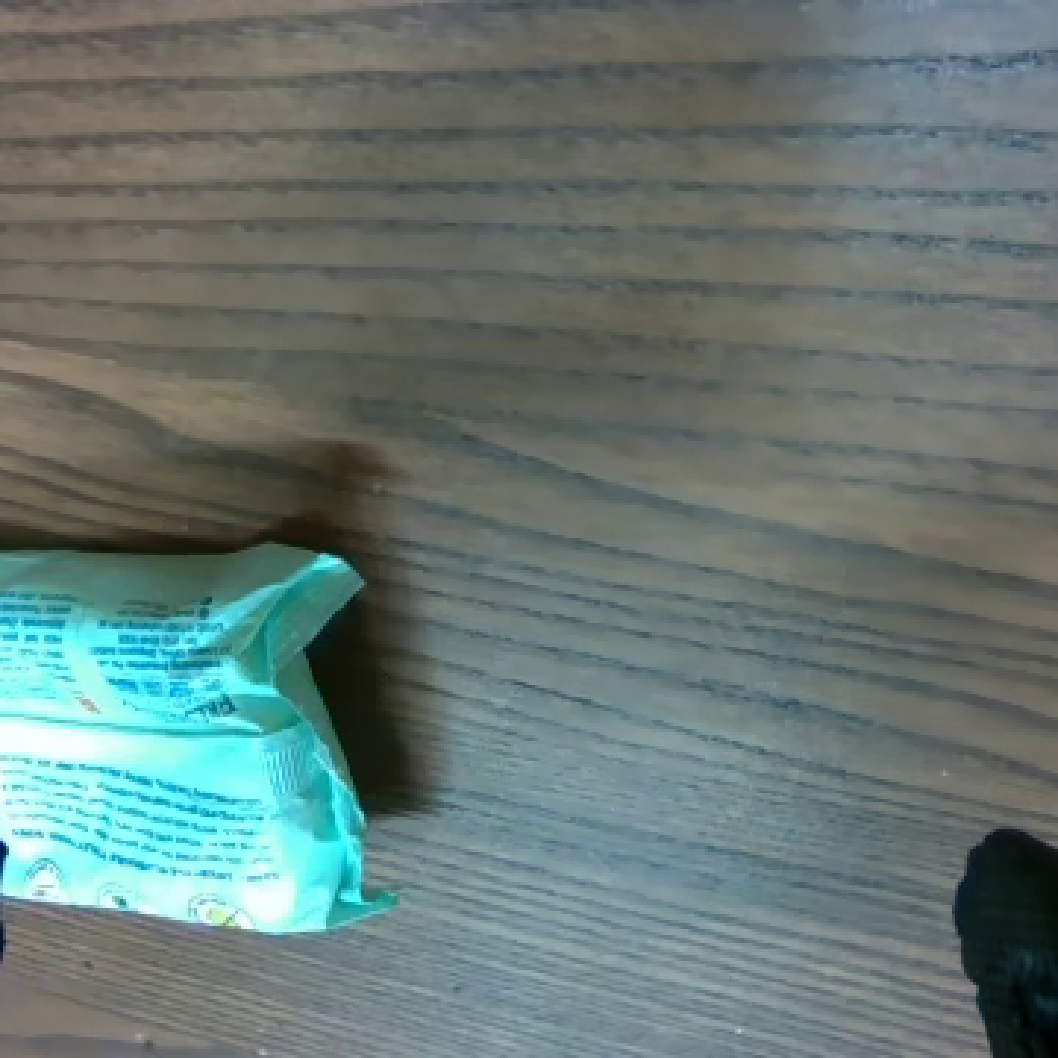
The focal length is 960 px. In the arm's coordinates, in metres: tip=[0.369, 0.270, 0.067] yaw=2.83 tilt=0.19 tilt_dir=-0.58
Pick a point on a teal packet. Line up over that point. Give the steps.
Teal packet: at (63, 721)
Spot straight below the gripper: (587, 576)
Error right in the image ~ -0.087 m
Error up in the image ~ -0.026 m
Image right, in the arm's axes = (cos(yaw), sin(yaw)) = (cos(2.83), sin(2.83)) = (-0.952, 0.307)
Image up, in the arm's axes = (-sin(yaw), cos(yaw)) = (-0.307, -0.952)
Move = error right * image right + error up * image up = -0.087 * (-0.952, 0.307) + (-0.026) * (-0.307, -0.952) = (0.091, -0.002) m
Goal = tip + move = (0.369, 0.270) + (0.091, -0.002) = (0.460, 0.268) m
Length of the move = sqrt(0.091**2 + (-0.002)**2) = 0.091 m
Lined up already (within 0.02 m)? 0.091 >= 0.02, so no
